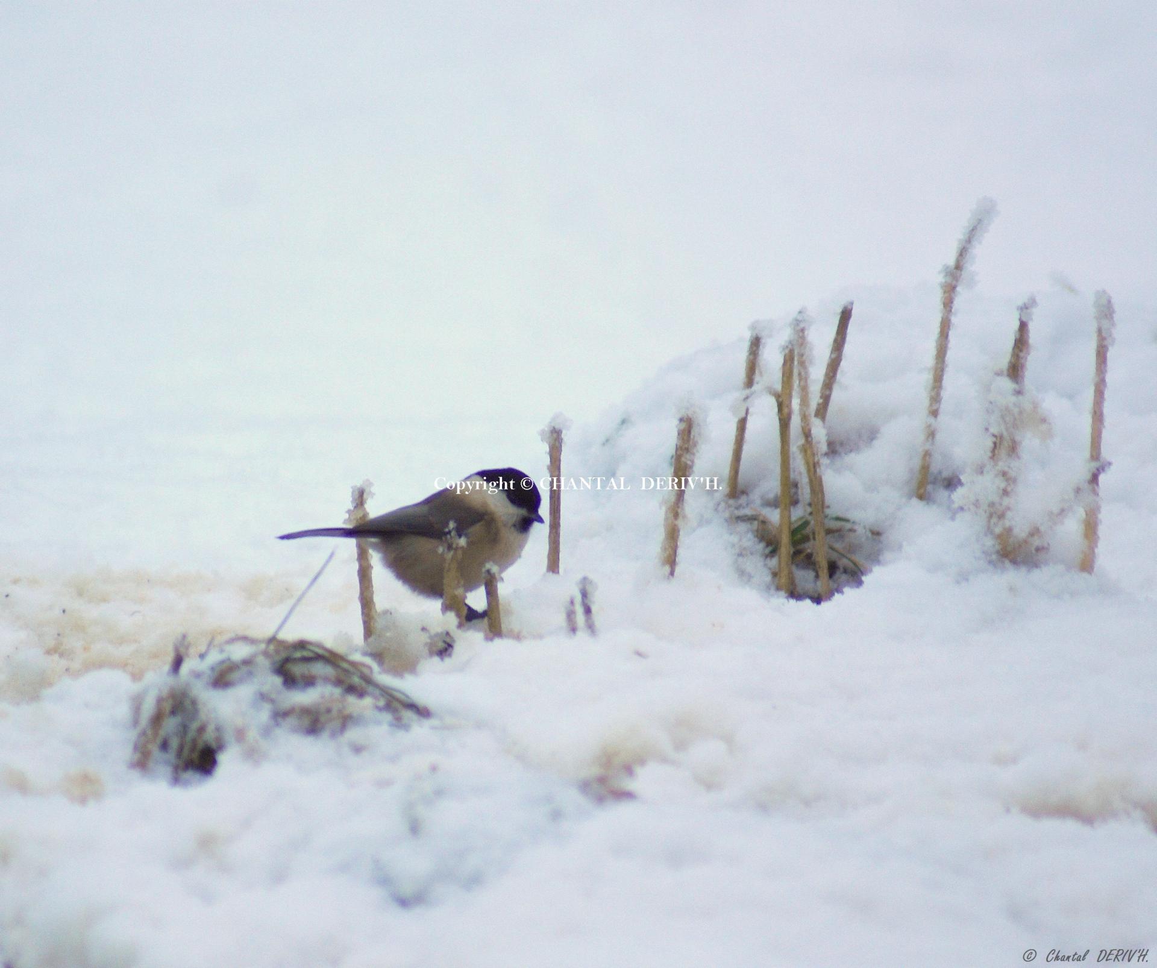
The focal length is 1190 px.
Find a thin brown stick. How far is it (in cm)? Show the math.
Position in the image: (944, 328)
Opposite edges: (916, 497), (983, 198)
Span in pixels = sqrt((983 - 916)^2 + (497 - 198)^2) = 306 px
Real span: about 12.2 cm
Depth = focal length * real span / span in pixels = 1190 * 12.2 / 306 = 47.4 cm
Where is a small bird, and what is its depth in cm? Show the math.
Position in the image: (460, 511)
Opposite edges: (281, 539), (540, 504)
Span in pixels = sqrt((540 - 281)^2 + (539 - 504)^2) = 261 px
Real span: about 12.3 cm
Depth = focal length * real span / span in pixels = 1190 * 12.3 / 261 = 56.1 cm
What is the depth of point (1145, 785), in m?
0.321
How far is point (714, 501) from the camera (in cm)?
51.8
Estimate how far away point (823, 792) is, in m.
0.322
